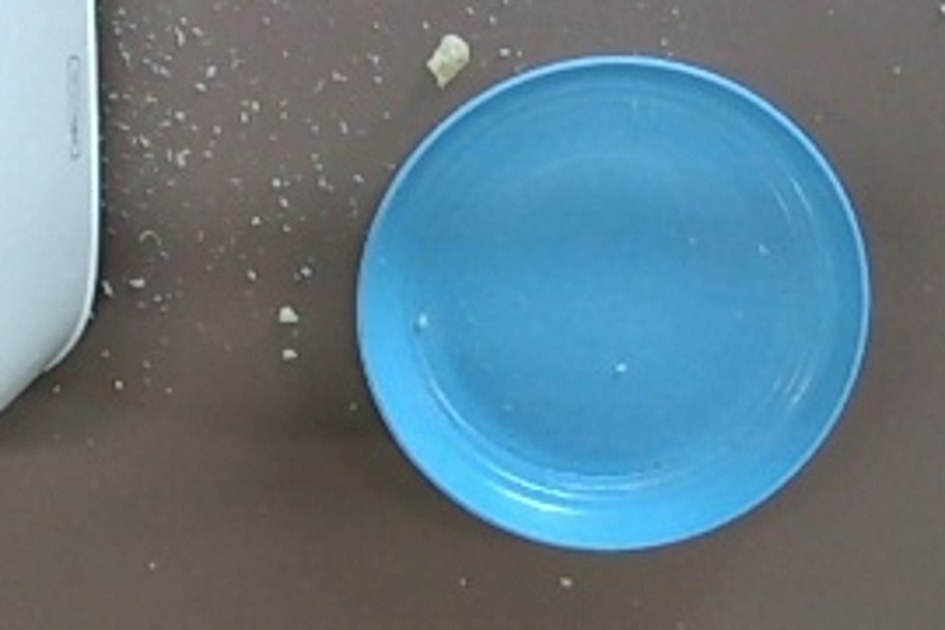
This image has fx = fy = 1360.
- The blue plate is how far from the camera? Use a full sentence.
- From the viewpoint of this photo, the blue plate is 0.541m away.
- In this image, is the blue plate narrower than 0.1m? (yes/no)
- no
